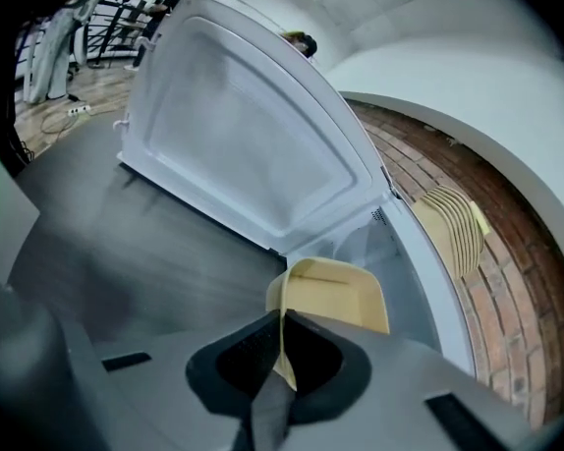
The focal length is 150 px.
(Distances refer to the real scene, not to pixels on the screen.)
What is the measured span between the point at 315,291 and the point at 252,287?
117mm

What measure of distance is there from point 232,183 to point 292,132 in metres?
0.104

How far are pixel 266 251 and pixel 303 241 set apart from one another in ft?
0.248

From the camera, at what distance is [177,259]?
167mm

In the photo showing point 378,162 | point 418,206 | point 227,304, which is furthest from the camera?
point 418,206

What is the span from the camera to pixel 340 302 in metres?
0.154

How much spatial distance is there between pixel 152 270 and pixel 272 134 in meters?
0.210

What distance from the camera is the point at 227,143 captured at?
0.539 feet

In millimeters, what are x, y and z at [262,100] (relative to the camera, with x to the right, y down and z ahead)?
(-20, -129, 130)

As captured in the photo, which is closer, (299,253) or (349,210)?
(349,210)

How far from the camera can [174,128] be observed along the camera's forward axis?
147mm

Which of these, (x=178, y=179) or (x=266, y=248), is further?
(x=266, y=248)

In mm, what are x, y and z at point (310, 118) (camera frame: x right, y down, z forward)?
(29, -115, 140)

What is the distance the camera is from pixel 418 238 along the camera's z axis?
0.140 meters

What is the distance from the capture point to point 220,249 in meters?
0.223

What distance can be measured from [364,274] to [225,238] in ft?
0.701

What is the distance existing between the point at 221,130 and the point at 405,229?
9.99 inches

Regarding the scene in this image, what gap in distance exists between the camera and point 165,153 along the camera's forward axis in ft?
0.550

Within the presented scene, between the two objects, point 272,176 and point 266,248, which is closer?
point 272,176

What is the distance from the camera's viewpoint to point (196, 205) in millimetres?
222

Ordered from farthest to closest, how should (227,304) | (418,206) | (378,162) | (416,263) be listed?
(418,206)
(227,304)
(378,162)
(416,263)

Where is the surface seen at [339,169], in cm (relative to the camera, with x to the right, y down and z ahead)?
(7.2, -7.2, 17.6)

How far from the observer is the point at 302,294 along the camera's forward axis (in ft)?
0.462
